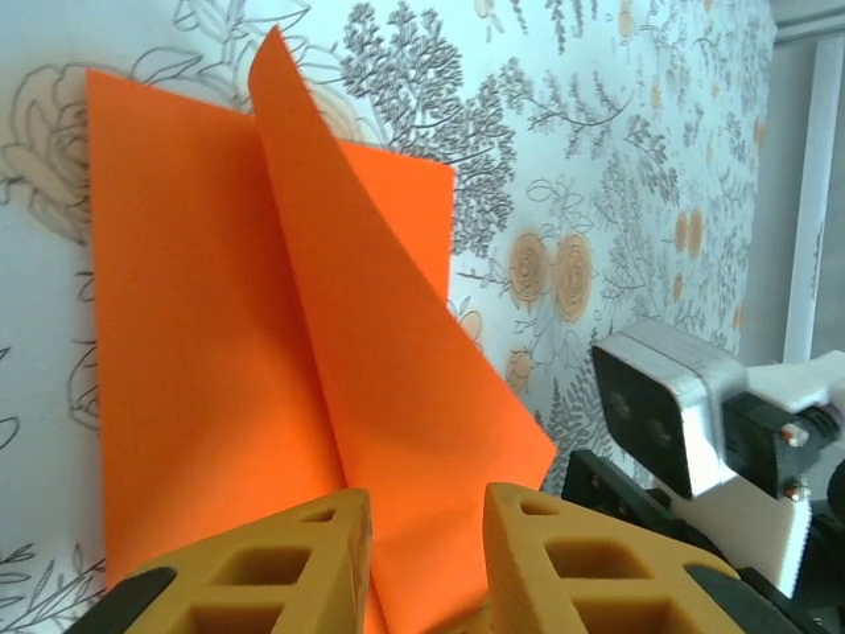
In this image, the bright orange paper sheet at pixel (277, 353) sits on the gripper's left.
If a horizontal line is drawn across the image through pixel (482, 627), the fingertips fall above it.
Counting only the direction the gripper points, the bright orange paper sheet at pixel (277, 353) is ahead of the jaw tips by 3 centimetres.
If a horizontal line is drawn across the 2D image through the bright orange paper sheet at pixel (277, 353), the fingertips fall below it.
